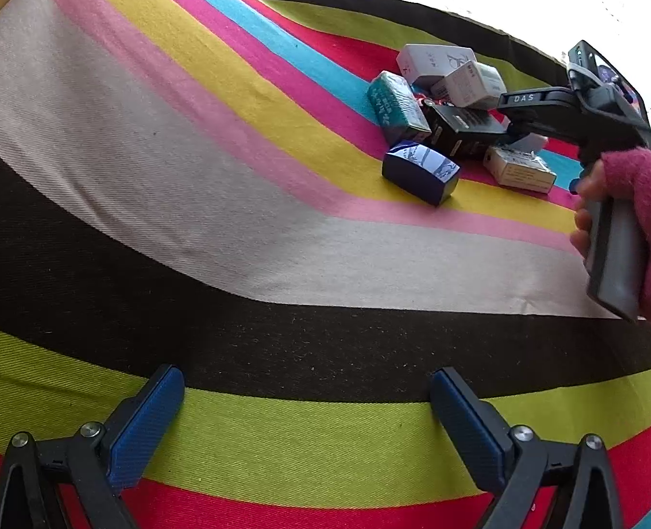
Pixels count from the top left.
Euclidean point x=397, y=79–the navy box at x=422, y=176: 10.8 centimetres.
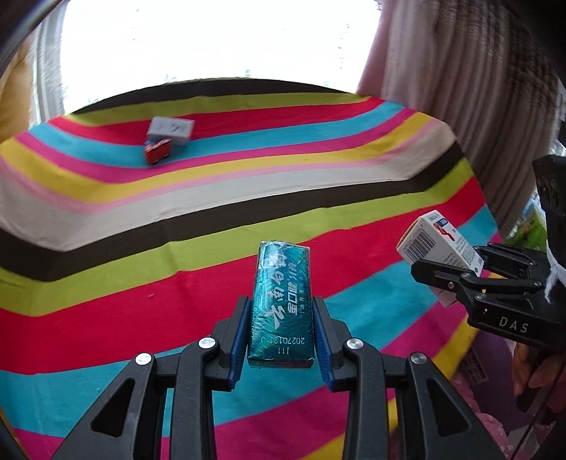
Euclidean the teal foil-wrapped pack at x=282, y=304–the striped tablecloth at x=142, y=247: 21.2 centimetres.
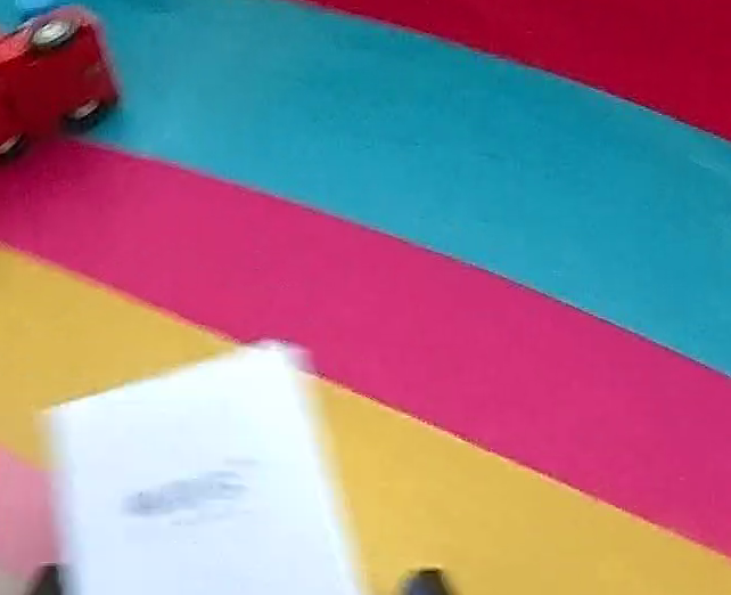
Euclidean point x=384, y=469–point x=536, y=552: 4.1 centimetres.
